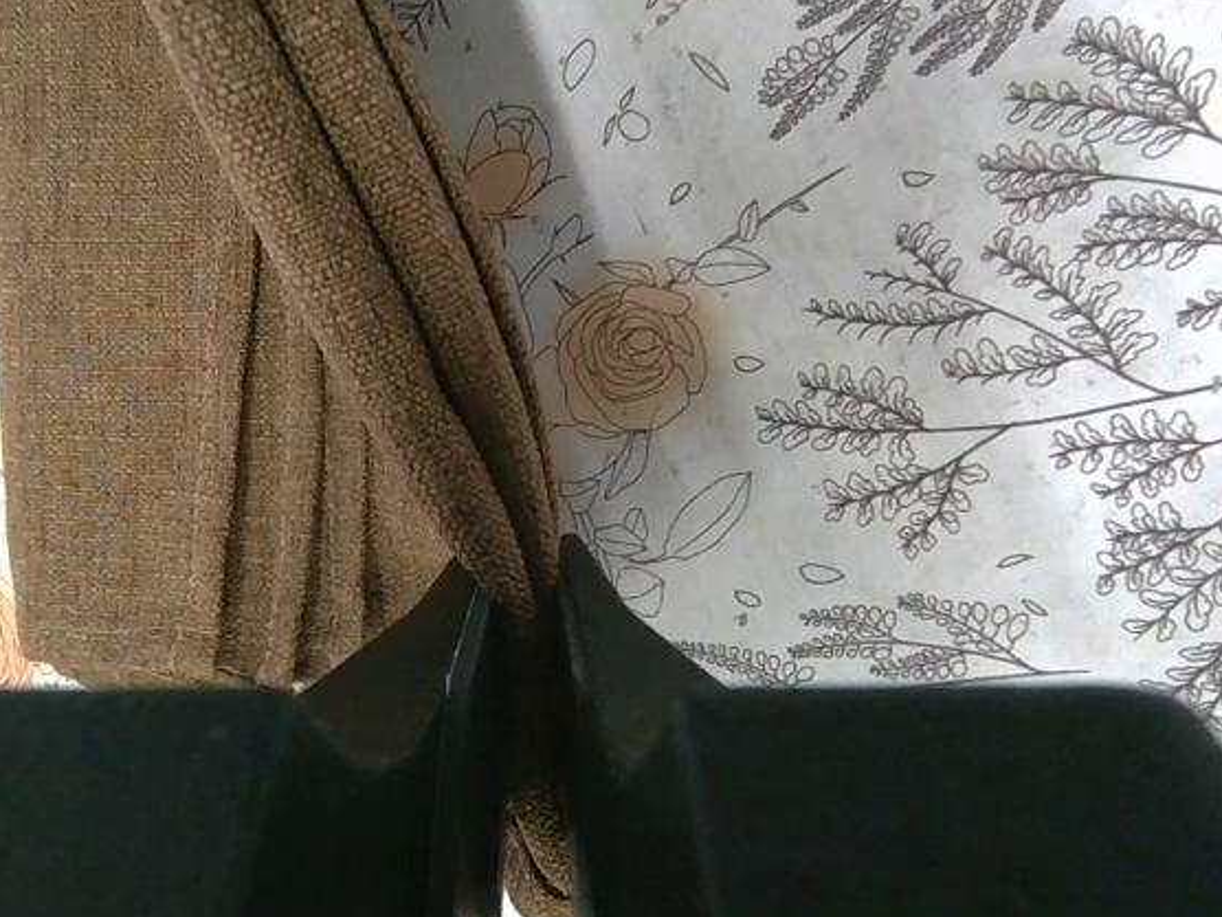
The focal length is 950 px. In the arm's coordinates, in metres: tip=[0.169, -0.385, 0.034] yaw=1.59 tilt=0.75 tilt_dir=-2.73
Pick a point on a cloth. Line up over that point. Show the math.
Cloth: pixel (247, 282)
Where the gripper would land: (574, 504)
Error right in the picture ≈ -0.057 m
Error up in the picture ≈ 0.039 m
Picture right, in the arm's axes = (cos(yaw), sin(yaw)) = (cos(1.59), sin(1.59)) = (-0.019, 1.000)
Picture up, in the arm's axes = (-sin(yaw), cos(yaw)) = (-1.000, -0.019)
Move = error right × picture right + error up × picture up = -0.057 × (-0.019, 1.000) + 0.039 × (-1.000, -0.019) = (-0.038, -0.058) m
Target = tip + move = (0.169, -0.385) + (-0.038, -0.058) = (0.131, -0.443) m
Distance to move = √((-0.038)² + (-0.058)²) = 0.069 m
Lined up before the move (within 0.02 m)? 0.069 ≥ 0.02, so no
